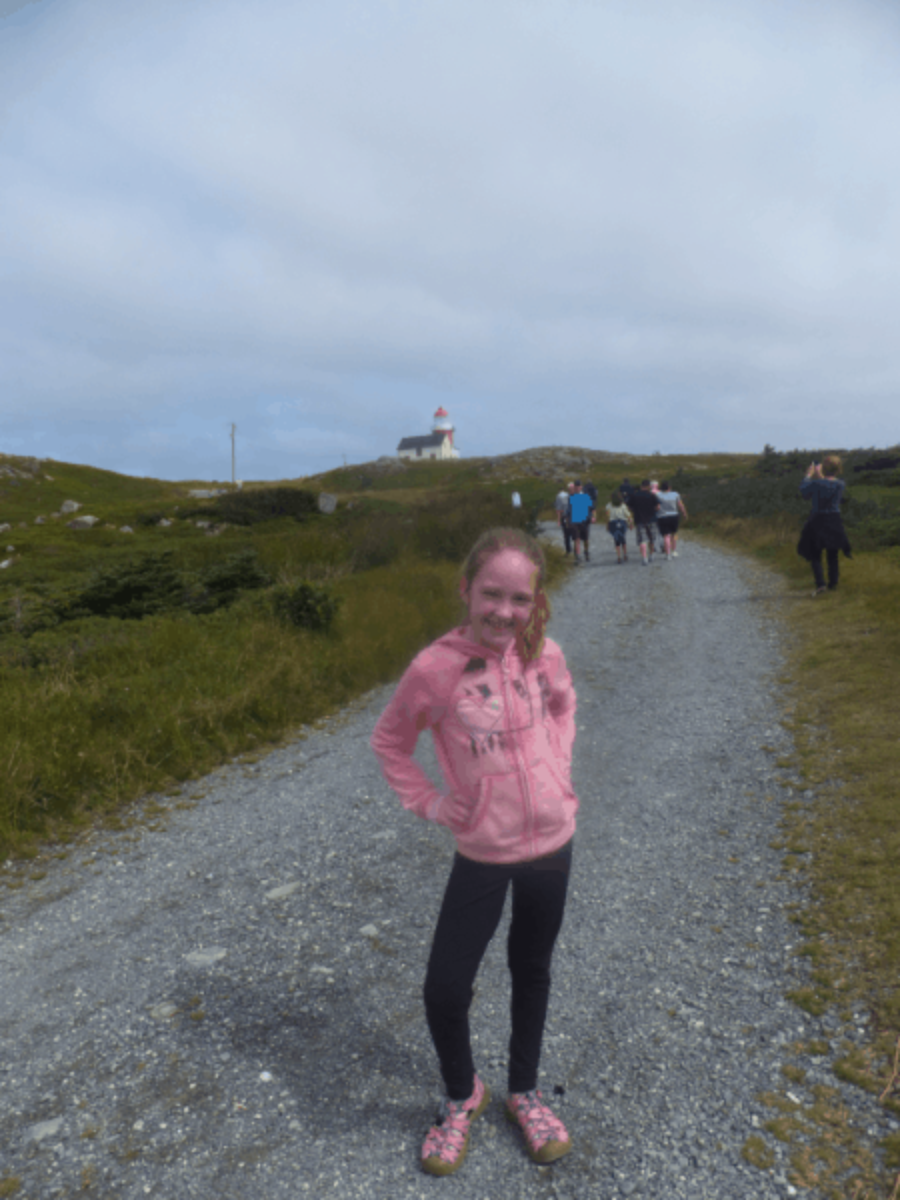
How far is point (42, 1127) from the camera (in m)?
2.762
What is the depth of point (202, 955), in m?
3.924
